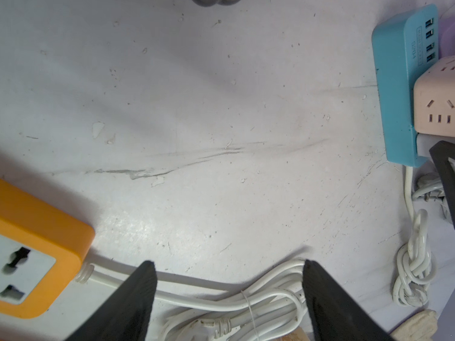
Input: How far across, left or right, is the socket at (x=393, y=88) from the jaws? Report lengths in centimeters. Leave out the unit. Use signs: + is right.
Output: 17.1
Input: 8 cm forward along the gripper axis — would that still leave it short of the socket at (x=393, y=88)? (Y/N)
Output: Y
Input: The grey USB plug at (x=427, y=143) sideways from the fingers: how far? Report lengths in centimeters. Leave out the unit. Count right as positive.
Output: 21.1
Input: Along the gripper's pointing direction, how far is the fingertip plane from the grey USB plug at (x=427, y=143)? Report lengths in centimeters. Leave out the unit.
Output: 14.0
